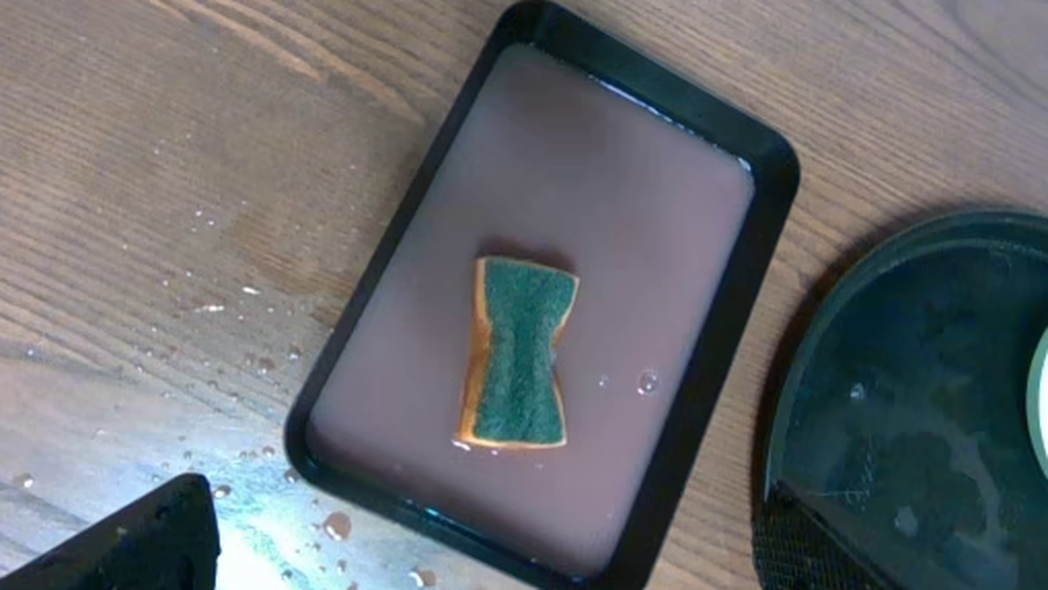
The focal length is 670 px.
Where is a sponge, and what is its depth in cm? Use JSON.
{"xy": [512, 418], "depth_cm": 33.8}
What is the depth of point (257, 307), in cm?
33.6
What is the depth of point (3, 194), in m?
0.32
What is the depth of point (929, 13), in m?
0.45
